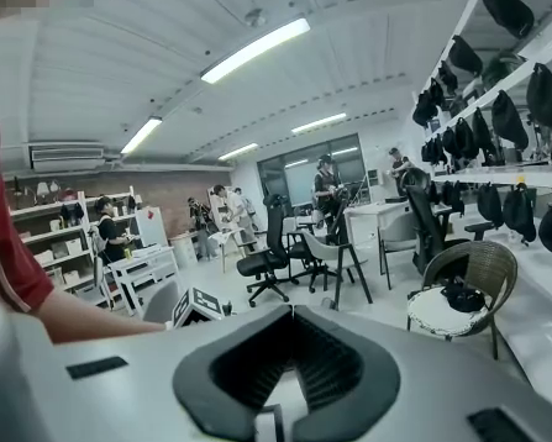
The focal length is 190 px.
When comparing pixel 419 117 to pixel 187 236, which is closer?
pixel 419 117

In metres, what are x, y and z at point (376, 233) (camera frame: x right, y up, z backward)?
(1.989, -0.269, -3.389)

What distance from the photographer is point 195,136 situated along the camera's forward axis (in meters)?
3.827

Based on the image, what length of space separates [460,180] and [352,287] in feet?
4.876

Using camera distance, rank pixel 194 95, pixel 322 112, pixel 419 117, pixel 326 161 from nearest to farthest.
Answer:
pixel 419 117
pixel 194 95
pixel 326 161
pixel 322 112

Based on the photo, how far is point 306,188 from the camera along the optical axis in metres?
4.553

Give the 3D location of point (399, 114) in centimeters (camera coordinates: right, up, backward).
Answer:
(304.0, 269.0, -364.9)

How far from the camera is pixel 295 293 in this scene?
82.42 inches

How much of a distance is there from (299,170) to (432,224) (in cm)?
380.9

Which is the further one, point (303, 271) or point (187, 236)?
point (187, 236)

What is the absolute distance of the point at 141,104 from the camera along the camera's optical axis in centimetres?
215.6

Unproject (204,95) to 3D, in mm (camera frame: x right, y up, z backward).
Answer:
(-1135, 1902, -2464)

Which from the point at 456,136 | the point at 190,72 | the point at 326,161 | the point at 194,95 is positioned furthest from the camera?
the point at 326,161

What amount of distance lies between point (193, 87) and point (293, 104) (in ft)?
6.496

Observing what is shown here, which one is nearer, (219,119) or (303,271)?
(303,271)

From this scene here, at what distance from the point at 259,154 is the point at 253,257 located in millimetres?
3352

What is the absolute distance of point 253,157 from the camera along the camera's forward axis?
4.855 metres

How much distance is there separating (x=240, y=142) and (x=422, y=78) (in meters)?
4.104

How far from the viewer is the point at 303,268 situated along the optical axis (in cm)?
271.2

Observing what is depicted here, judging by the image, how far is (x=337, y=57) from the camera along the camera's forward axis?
78.01 inches

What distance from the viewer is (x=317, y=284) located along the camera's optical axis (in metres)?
2.153

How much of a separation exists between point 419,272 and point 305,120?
12.449 feet

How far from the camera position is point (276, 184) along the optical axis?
4692 mm
